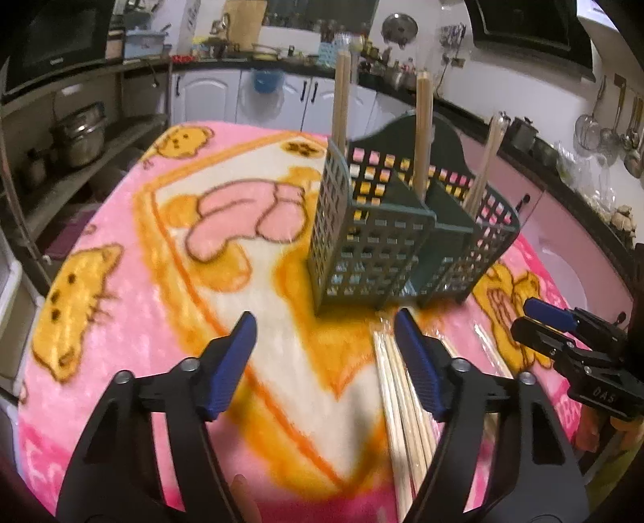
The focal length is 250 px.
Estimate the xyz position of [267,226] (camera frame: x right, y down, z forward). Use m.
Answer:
(-0.061, -0.034, 0.272)

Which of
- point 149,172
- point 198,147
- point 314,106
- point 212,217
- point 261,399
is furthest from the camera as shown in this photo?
point 314,106

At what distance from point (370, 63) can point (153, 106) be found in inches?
60.98

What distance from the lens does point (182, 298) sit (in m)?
0.18

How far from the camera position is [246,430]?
4.89 inches

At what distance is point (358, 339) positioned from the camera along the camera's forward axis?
7.62 inches

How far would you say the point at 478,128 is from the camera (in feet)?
1.93

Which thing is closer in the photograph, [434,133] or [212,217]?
[434,133]

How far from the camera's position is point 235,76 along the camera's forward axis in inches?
42.06

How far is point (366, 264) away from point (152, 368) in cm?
17.7

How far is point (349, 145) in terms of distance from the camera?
0.18m

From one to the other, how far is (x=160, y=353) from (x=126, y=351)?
3.1 cm

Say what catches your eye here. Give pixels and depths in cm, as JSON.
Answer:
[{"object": "dark green slotted utensil holder", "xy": [362, 249], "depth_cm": 16.4}, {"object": "pink cartoon blanket", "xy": [121, 282], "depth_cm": 17.4}]

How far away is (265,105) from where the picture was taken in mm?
1234

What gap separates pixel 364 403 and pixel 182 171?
15.16 inches

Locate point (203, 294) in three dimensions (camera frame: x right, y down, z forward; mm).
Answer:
(-99, 32, 191)

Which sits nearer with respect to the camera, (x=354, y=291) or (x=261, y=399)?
(x=261, y=399)

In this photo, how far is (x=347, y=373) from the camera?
0.558 feet
